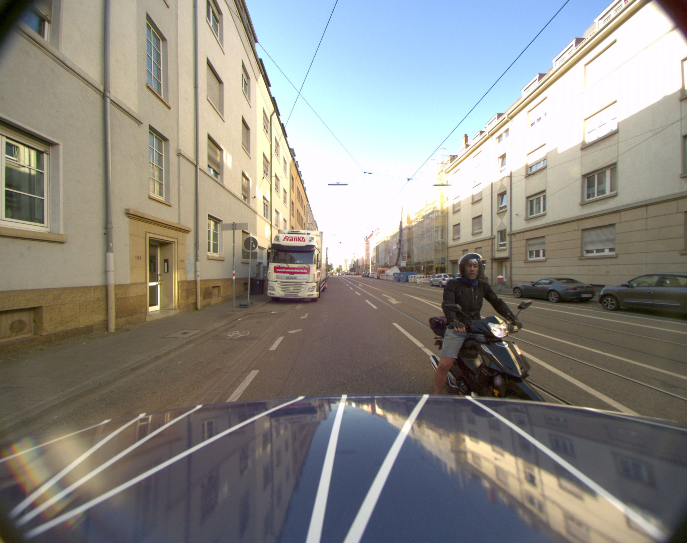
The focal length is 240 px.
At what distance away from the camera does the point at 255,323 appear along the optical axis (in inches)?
310

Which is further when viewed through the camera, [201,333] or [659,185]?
[659,185]

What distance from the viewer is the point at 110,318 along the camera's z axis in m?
5.55

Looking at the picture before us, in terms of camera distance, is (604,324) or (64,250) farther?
(604,324)

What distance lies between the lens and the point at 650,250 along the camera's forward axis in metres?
11.2

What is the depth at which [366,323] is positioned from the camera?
768 centimetres

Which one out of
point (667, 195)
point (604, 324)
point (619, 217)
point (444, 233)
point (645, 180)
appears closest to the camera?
point (604, 324)

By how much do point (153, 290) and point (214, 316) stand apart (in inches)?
77.8

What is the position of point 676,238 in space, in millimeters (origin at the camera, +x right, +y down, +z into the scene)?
(14279, -1528, 10391)

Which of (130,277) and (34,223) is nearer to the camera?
(34,223)

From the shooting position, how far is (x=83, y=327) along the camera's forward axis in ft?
16.5

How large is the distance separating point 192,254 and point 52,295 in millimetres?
4575

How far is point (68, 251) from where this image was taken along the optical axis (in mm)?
4775

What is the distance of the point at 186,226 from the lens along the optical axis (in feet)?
28.2

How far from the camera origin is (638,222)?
38.3 feet

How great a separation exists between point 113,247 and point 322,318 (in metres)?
5.98

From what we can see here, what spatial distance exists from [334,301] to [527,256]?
615 inches

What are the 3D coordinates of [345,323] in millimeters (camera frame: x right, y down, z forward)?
(8, 1589, 7852)

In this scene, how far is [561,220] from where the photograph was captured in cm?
1567

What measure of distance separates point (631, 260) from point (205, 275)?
20021mm

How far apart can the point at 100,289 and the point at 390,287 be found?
72.8 ft

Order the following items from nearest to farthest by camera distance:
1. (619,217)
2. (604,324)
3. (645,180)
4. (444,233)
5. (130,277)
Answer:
1. (130,277)
2. (604,324)
3. (645,180)
4. (619,217)
5. (444,233)

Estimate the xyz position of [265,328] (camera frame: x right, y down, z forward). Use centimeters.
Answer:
(-237, 162, 719)
